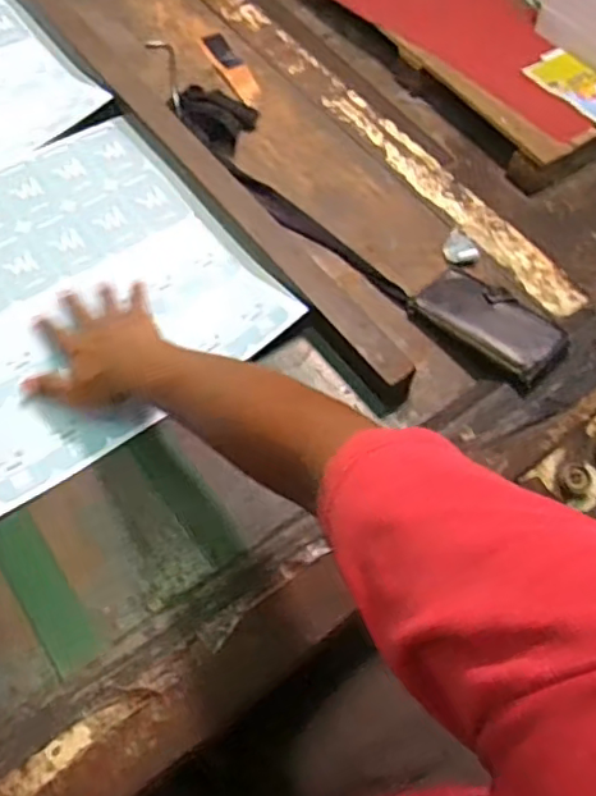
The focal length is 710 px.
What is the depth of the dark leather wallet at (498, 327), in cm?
75.3
